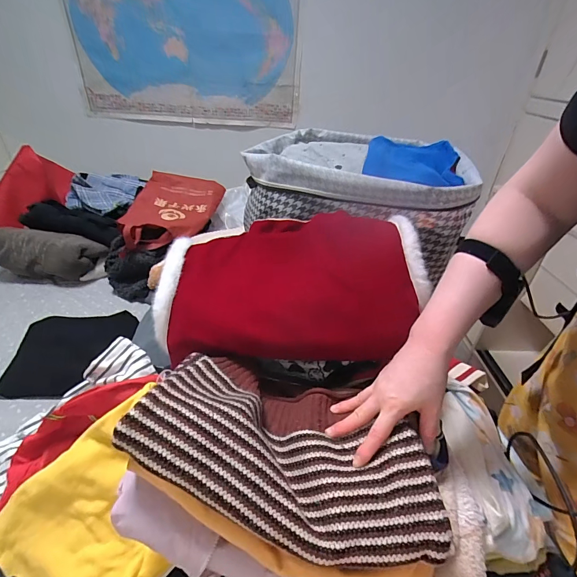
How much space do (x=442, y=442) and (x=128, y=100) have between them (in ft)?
8.470

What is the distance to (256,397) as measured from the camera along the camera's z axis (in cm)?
43.7

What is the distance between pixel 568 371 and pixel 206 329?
0.531 metres

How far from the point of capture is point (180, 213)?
1284 millimetres

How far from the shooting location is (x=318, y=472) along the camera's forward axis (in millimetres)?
378

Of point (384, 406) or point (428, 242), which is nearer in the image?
point (384, 406)

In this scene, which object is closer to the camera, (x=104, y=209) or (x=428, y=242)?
(x=428, y=242)

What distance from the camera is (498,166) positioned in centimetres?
230.4

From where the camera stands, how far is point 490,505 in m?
0.423

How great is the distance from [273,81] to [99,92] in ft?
3.843

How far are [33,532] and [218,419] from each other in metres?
0.375

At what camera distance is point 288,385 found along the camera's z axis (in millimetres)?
500

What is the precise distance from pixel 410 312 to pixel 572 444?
0.333m

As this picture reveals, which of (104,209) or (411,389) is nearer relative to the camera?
(411,389)

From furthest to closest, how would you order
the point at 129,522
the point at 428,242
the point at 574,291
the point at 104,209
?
the point at 104,209 > the point at 574,291 > the point at 428,242 > the point at 129,522

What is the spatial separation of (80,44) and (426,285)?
2479 mm

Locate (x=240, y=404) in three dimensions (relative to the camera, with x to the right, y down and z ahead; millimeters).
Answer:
(-58, 142, 403)

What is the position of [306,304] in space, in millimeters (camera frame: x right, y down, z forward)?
(25, 23, 474)

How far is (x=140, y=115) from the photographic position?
7.078 feet

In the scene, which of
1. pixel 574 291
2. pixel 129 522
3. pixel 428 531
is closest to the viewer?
pixel 428 531

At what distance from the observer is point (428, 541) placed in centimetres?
32.4

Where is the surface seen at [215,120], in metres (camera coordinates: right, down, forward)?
(-0.481, -1.105, 2.177)

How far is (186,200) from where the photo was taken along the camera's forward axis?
139.5 cm
